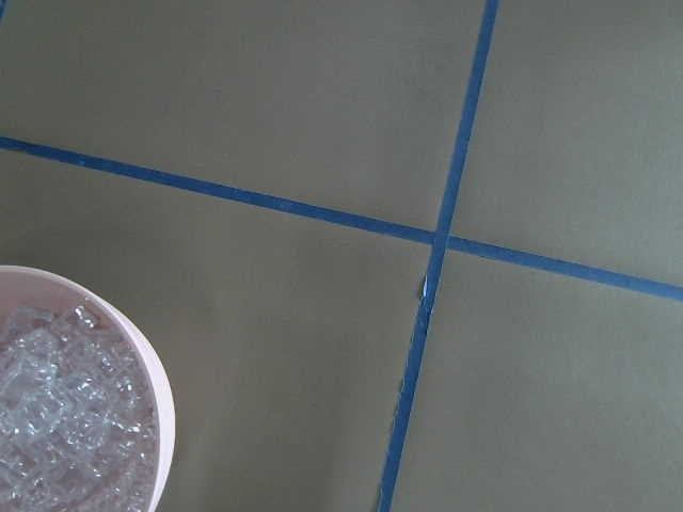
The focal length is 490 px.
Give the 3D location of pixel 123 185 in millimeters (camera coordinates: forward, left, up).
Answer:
(390, 173, 55)

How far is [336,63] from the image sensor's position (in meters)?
0.399

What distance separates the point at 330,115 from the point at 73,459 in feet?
0.986

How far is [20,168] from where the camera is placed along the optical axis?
1.299ft

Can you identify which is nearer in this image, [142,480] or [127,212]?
[142,480]

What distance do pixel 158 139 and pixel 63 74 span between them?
0.336 feet

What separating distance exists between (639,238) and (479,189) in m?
0.123

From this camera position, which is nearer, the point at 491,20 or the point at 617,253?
the point at 617,253

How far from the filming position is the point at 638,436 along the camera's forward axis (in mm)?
345

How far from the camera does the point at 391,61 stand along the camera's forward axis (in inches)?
15.64

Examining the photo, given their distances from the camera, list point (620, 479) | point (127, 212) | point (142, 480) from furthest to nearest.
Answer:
point (127, 212)
point (620, 479)
point (142, 480)

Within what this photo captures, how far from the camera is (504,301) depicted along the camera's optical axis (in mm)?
363

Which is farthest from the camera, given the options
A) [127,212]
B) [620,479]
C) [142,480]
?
[127,212]

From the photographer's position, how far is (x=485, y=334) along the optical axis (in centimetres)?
36.0

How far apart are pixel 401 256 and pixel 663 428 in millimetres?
219

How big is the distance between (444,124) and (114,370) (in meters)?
0.298

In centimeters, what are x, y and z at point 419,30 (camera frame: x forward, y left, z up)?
(40.1, -6.3, 18.2)

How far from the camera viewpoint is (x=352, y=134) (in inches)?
15.30

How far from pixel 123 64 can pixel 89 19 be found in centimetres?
5.4

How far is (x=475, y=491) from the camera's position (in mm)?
343

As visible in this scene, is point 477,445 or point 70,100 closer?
point 477,445

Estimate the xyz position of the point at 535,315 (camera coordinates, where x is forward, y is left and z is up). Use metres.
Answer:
(0.361, -0.141, -0.045)

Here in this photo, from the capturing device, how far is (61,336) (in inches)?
12.93
